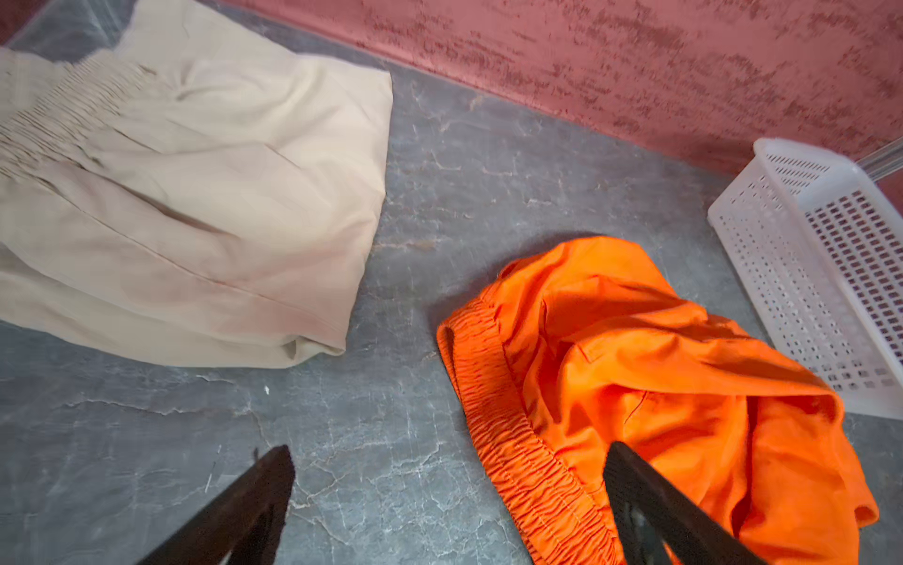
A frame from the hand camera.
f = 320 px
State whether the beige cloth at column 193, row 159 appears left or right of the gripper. left
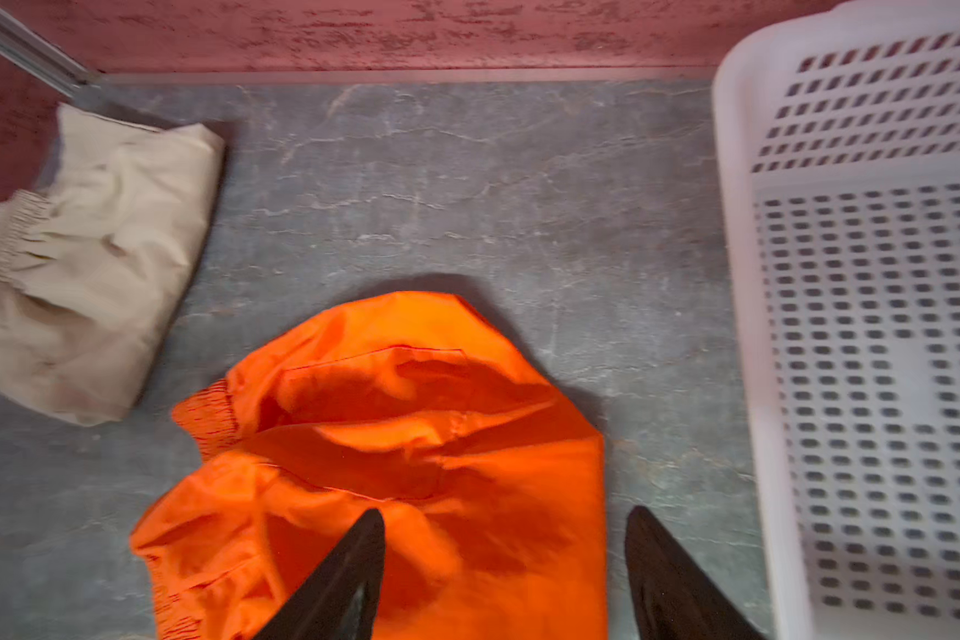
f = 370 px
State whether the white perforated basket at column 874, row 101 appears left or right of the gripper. right
